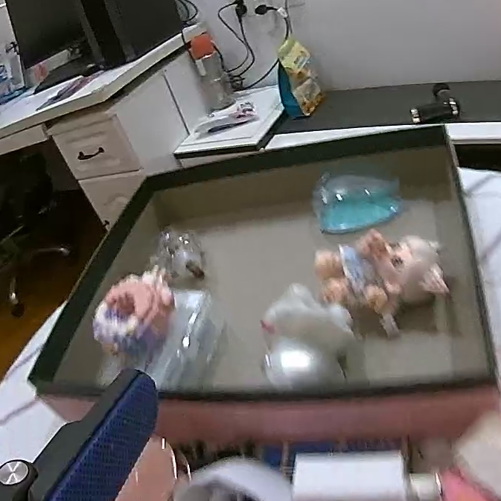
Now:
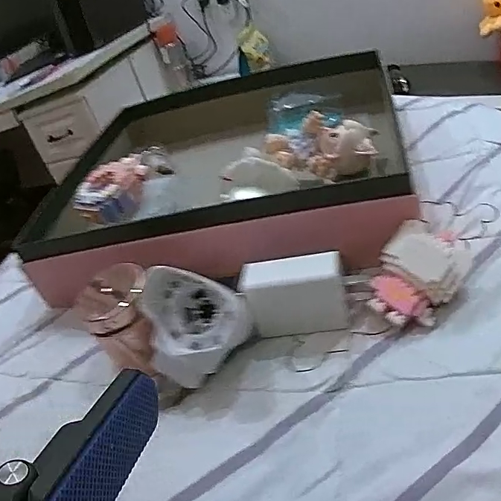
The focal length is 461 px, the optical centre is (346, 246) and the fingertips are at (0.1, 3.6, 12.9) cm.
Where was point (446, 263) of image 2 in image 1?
out of view
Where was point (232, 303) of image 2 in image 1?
out of view
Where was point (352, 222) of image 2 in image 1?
[418, 410]
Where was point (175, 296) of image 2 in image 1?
[215, 496]
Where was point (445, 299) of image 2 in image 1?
out of view
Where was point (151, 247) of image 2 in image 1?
[183, 418]
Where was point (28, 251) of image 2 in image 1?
[44, 386]
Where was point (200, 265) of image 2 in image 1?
[240, 431]
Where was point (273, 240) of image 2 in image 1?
[326, 425]
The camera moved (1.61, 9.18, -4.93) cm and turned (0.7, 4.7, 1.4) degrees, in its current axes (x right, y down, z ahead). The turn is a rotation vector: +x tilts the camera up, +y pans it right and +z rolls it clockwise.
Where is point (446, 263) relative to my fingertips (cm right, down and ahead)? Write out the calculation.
Same point in image 1: out of view, so can't triangulate
Depth by eye ≈ 22.7 cm
Right of the camera = (x − centre x) × depth ÷ focal length = (446 − 346) × 22.7 ÷ 461 = 4.9 cm
Down from the camera = (y − centre y) × depth ÷ focal length = (263 − 246) × 22.7 ÷ 461 = 0.8 cm
Offset = (right, down, depth) − fingertips = (4.9, 0.8, 22.7) − (0.1, 3.6, 12.9) = (4.8, -2.8, 9.8) cm
Between the fingers? no
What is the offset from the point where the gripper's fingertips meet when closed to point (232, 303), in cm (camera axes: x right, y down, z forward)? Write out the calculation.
Same point in image 1: out of view, so can't triangulate
Depth by eye ≈ 22.0 cm
Right of the camera ≈ -5.6 cm
Down from the camera ≈ 2.8 cm
Offset = (right, down, depth) − fingertips = (-5.6, 2.8, 22.0) − (0.1, 3.6, 12.9) = (-5.7, -0.8, 9.1) cm
Between the fingers? no
